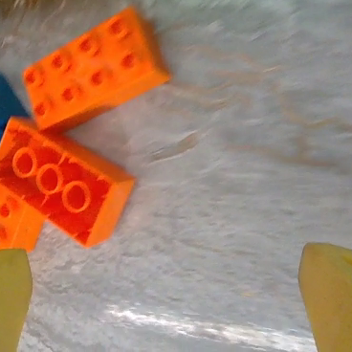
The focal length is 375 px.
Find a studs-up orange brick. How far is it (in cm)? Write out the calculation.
Location: (93, 70)
Endpoints: (30, 101), (154, 41)
Size in pixels = √((154 - 30)² + (101 - 41)²) = 138 px
Real size ≈ 6.5 cm
Distance from the camera = focal length · real size / size in pixels = 375 · 6.5 / 138 = 17.7 cm
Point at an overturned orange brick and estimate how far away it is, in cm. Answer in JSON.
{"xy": [59, 194], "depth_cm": 16.9}
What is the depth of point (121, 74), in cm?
15.7
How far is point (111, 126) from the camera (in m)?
0.180
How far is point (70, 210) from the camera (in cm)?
16.1
